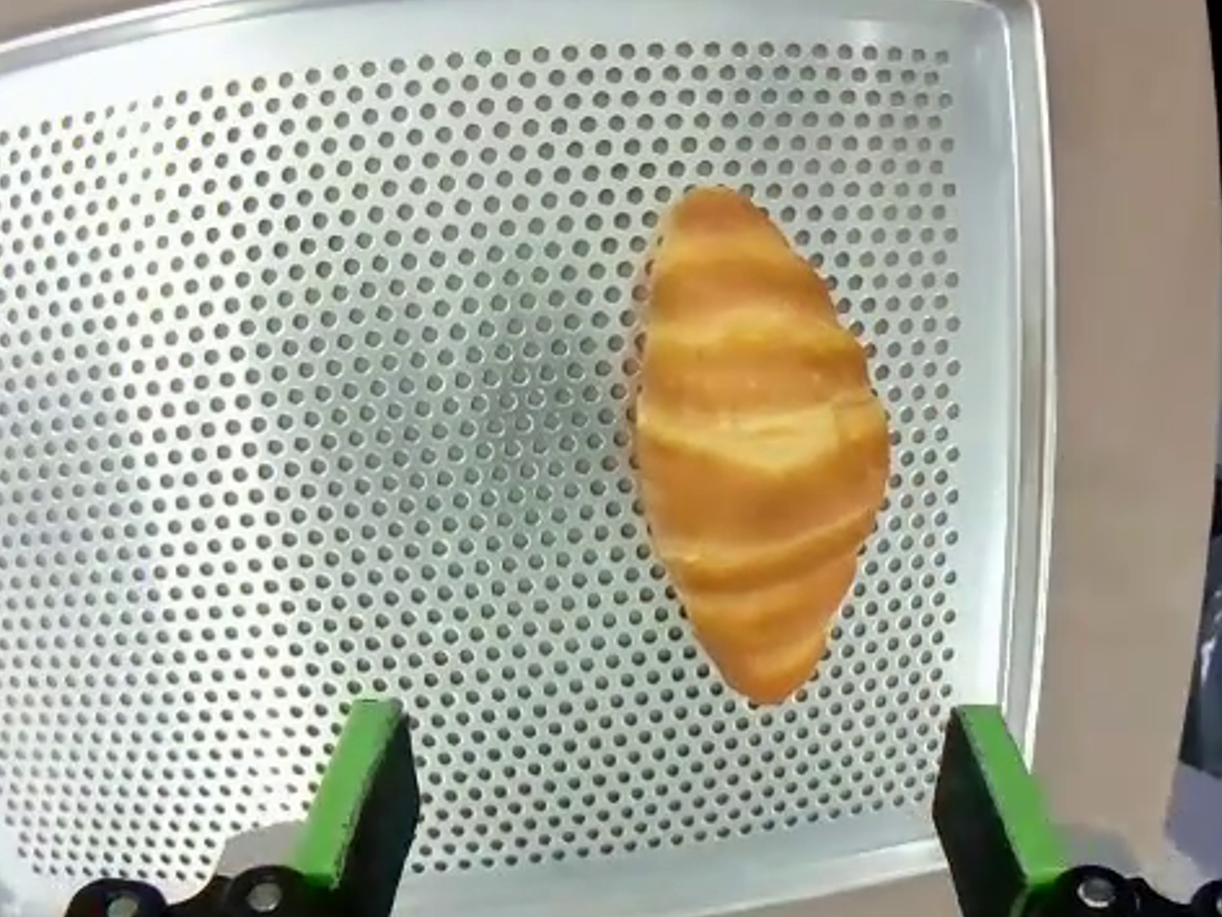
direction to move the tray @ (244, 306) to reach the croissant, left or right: right
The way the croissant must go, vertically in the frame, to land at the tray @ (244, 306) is up.
